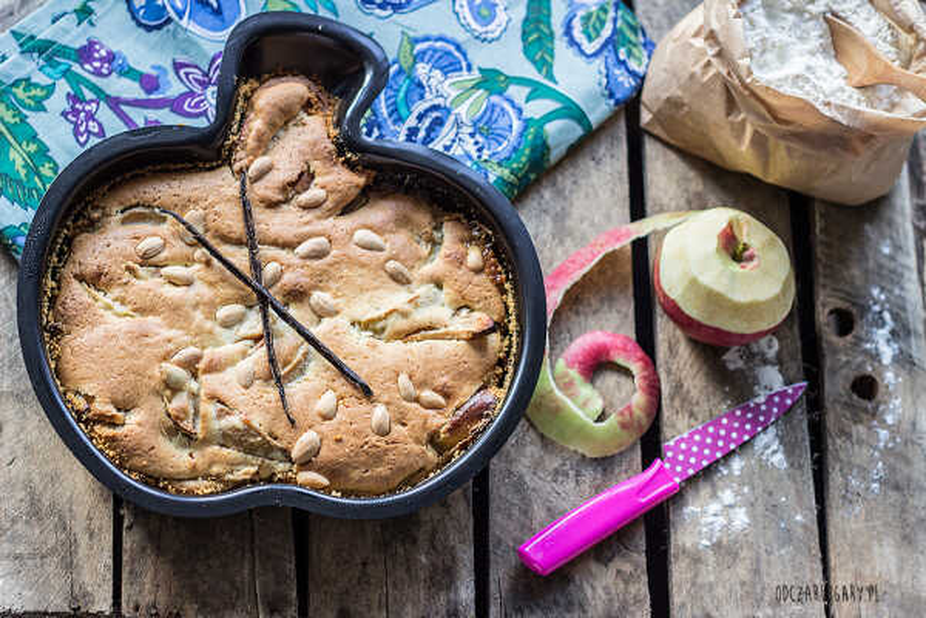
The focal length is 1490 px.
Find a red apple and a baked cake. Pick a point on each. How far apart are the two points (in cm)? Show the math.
Red apple: pixel (724, 277), depth ~ 82.7 cm
Baked cake: pixel (323, 268), depth ~ 77.1 cm
Difference across the image ~ 21.7 cm
Depth difference = 82.7 - 77.1 = 5.6 cm
Straight-line distance = sqrt(difference across the image**2 + depth difference**2) = sqrt(21.7**2 + 5.6**2) = 22.4 cm
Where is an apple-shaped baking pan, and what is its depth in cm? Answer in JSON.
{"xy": [189, 144], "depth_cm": 76.1}
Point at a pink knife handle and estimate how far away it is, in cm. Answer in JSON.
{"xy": [598, 519], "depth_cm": 83.7}
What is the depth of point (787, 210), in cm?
89.7
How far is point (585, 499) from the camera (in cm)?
85.1
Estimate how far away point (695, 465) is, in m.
0.856
